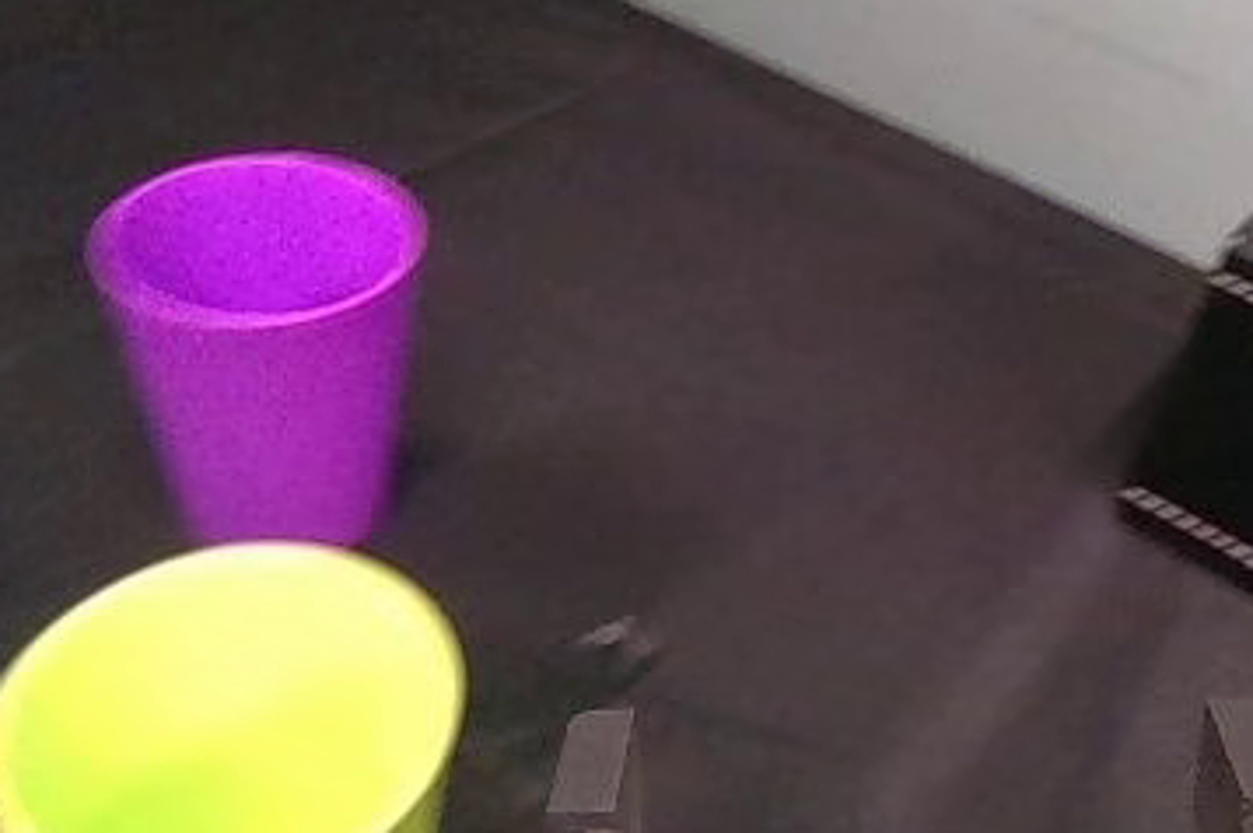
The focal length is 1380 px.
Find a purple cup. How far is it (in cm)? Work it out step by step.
Position in the image: (264, 348)
Endpoints: (124, 342), (411, 350)
Apparent size = sqrt((411 - 124)**2 + (350 - 342)**2) = 287 px
Physical size ~ 5.8 cm
Distance from the camera = focal length * physical size / apparent size = 1380 * 5.8 / 287 = 27.9 cm
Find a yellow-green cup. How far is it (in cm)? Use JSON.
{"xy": [229, 813], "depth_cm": 24.0}
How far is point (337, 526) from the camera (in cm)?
32.3
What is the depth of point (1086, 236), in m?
0.513
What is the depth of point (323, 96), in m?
0.499
